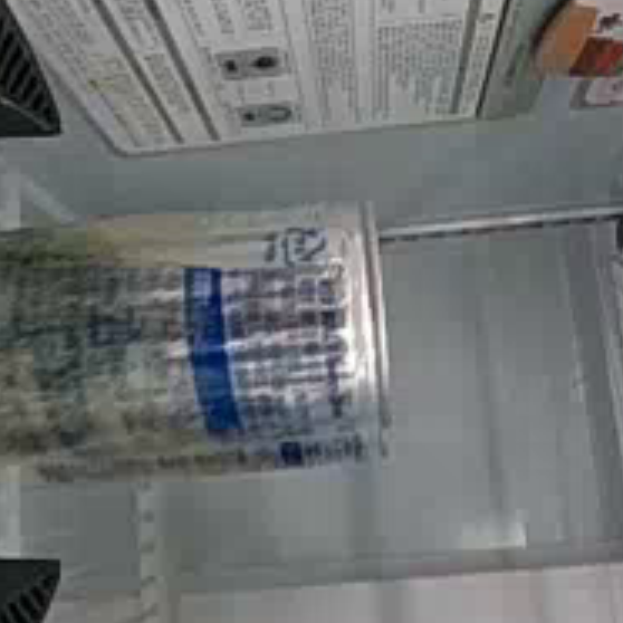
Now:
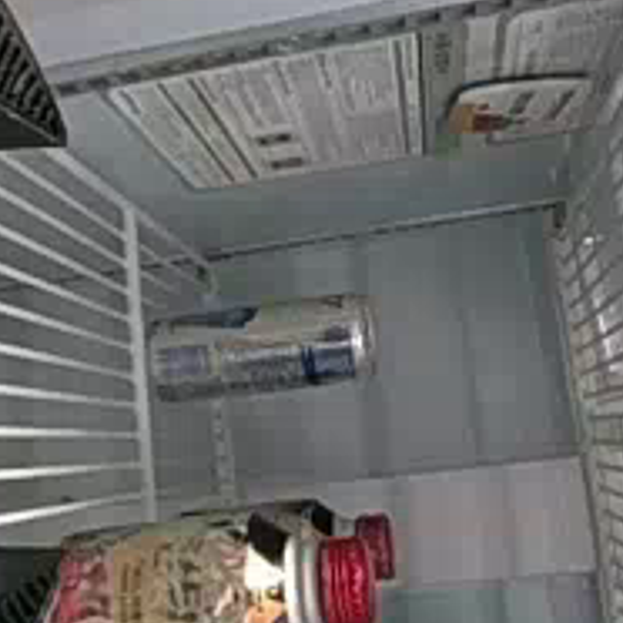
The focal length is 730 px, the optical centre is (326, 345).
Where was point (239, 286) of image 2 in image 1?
hidden
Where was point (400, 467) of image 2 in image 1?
[398, 564]
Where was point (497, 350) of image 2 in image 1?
[532, 407]
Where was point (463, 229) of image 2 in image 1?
[492, 242]
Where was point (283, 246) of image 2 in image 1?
hidden
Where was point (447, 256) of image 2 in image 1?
[468, 277]
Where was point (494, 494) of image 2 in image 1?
[527, 608]
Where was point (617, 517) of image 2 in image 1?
out of view
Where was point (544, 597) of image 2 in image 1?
out of view
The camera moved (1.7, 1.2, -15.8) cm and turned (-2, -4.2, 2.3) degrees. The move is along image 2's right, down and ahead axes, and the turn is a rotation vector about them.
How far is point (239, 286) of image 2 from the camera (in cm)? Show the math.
Same point in image 1: hidden, so can't triangulate
Depth by eye ≈ 60.1 cm
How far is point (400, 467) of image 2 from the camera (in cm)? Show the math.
Same point in image 1: (398, 564)
Lens distortion: small
Without the rotation = (398, 564) rotated by (2, 4.2, -2.3) degrees = (460, 534)
Shift in y = 534 − 467 = 67 px
Pixels from centre = 534 − 345 = 189 px
Depth = (focal length × move down − pixels from centre × move ahead) / shift = (730 × 1.2 − 189 × (-15.8)) / 67 = (876 − (-2986.2)) / 67 = 3862.2 / 67 = 57.6 cm
